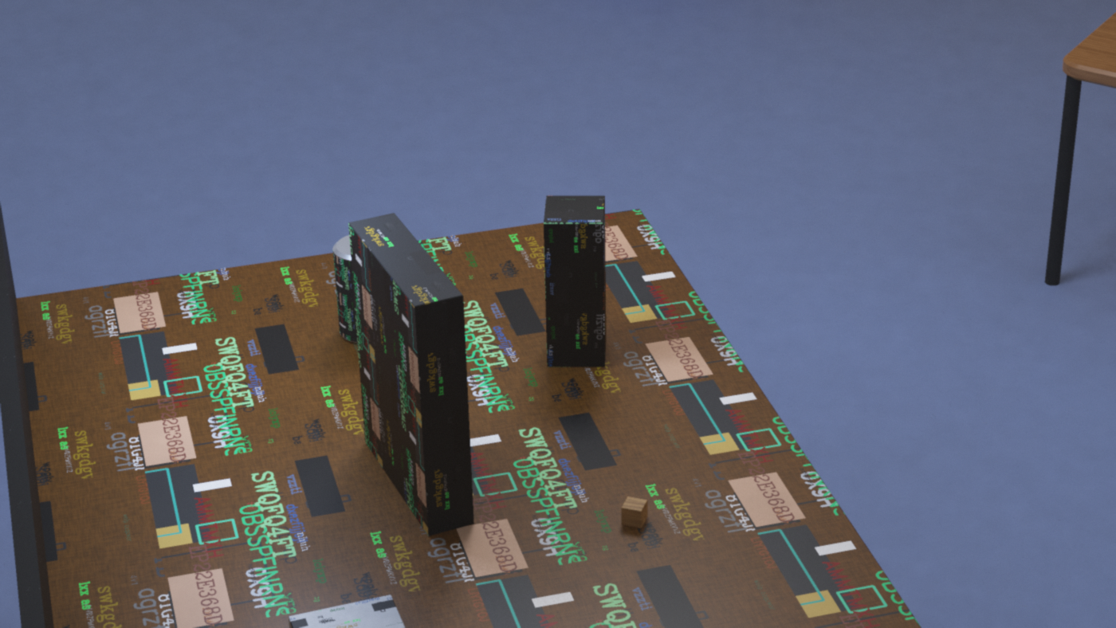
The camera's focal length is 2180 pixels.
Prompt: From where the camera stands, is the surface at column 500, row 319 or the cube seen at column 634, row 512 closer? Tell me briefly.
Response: Should be the cube seen at column 634, row 512.

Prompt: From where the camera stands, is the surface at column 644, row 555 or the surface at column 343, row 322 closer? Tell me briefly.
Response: Should be the surface at column 644, row 555.

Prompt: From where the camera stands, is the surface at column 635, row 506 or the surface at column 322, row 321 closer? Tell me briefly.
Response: Should be the surface at column 635, row 506.

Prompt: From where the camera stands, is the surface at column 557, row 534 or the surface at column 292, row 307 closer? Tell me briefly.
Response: Should be the surface at column 557, row 534.

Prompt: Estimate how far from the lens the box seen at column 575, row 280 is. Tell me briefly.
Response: Approximately 2.53m.

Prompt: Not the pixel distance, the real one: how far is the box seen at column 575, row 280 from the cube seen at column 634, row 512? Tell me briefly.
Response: Approximately 0.35m.

